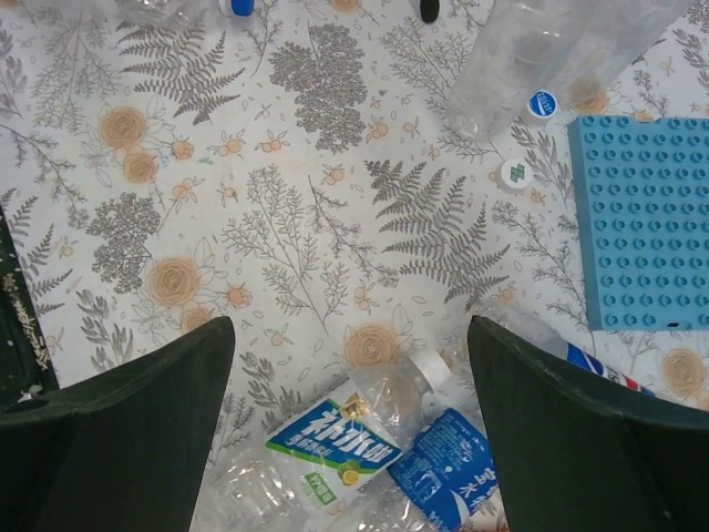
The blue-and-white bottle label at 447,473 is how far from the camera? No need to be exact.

Approx. 28 cm.

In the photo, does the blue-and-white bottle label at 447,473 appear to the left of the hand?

Nope.

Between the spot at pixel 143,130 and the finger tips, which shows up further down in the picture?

The finger tips.

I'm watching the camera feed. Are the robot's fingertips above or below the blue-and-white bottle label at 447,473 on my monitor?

Above.

